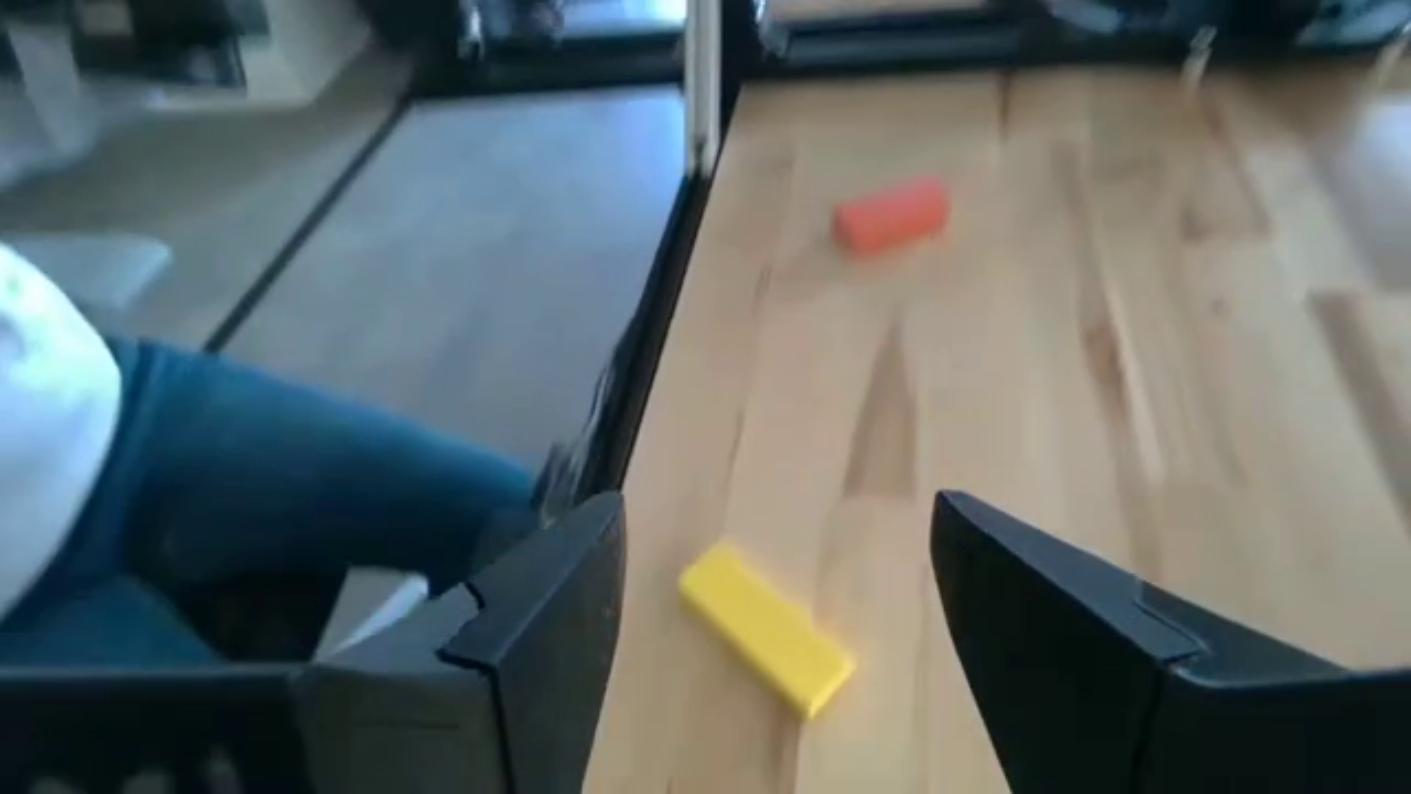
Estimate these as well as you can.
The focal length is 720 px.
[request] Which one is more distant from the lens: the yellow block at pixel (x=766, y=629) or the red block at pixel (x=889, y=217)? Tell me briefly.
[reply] It would be the red block.
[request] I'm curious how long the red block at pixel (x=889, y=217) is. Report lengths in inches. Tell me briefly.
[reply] About 2.7 in.
